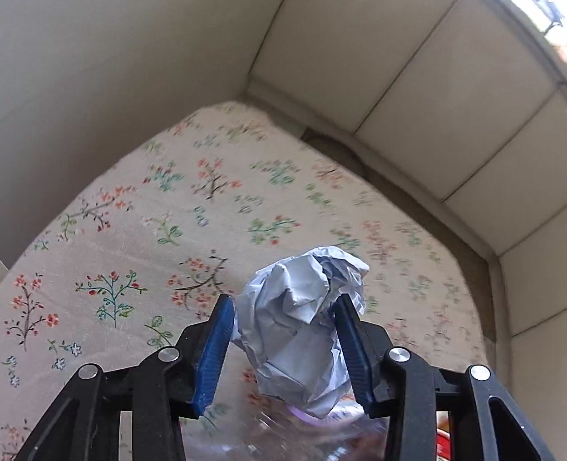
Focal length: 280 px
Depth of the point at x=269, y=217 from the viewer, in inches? 10.8in
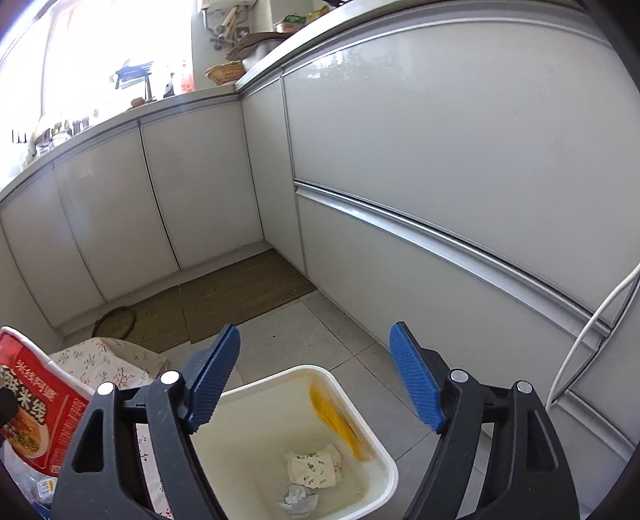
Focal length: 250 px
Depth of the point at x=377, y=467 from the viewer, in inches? 8.9in
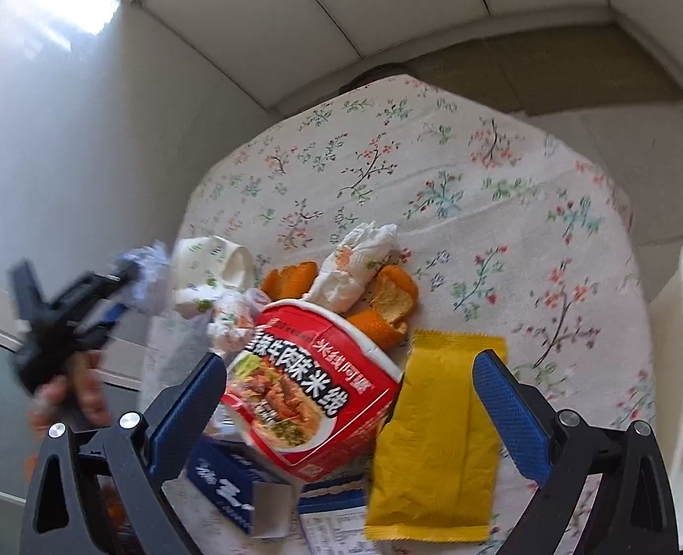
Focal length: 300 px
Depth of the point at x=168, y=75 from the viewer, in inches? 24.0in
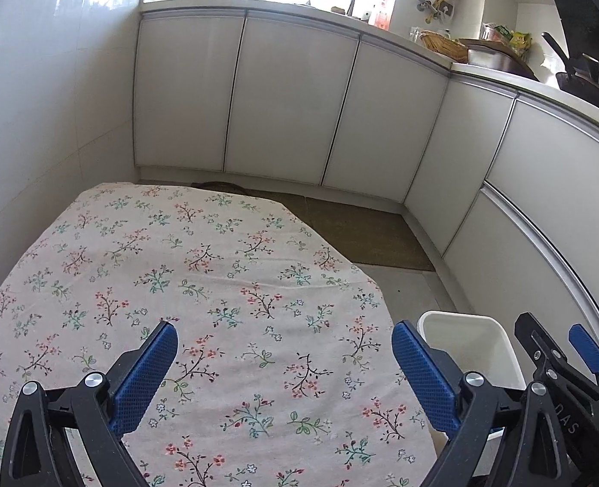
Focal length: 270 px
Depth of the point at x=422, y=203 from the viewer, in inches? 39.8in
